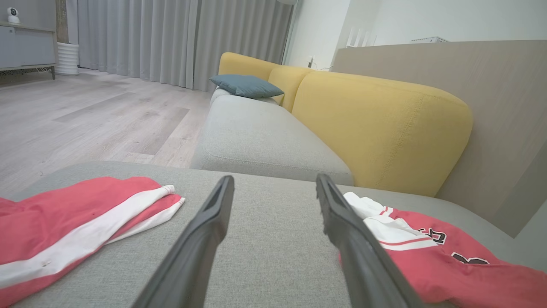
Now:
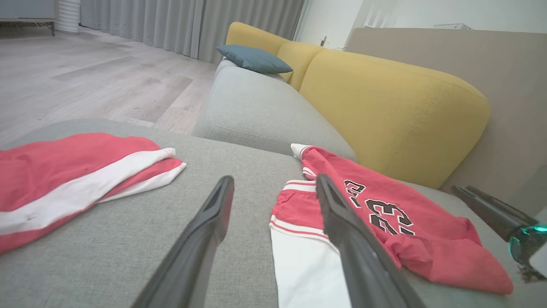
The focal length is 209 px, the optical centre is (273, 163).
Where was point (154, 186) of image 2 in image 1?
[156, 223]
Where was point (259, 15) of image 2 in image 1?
[248, 43]
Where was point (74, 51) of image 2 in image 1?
[74, 92]
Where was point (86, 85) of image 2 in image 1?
[86, 124]
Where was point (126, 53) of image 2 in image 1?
[124, 89]
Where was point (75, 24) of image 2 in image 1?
[74, 66]
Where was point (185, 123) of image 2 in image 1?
[184, 153]
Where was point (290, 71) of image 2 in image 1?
[282, 93]
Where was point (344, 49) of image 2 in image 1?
[330, 69]
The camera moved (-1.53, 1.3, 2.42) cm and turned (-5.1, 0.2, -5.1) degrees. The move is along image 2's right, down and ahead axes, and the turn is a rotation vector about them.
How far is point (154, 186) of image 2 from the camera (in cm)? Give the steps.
Same point in image 1: (156, 223)
Lens distortion: small
With the camera's turn undone = (156, 223) rotated by (5.1, -0.2, 5.1) degrees = (153, 193)
Parallax in y = 193 - 186 = 7 px, too small to triangulate
Depth by eye ≈ 25.3 cm
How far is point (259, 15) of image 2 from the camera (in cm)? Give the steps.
Same point in image 1: (248, 43)
Lens distortion: small
With the camera's turn undone = (248, 43) rotated by (5.1, -0.2, 5.1) degrees = (258, 15)
Parallax in x = 258 - 259 = -1 px, too small to triangulate
Depth by eye ≈ 317.9 cm
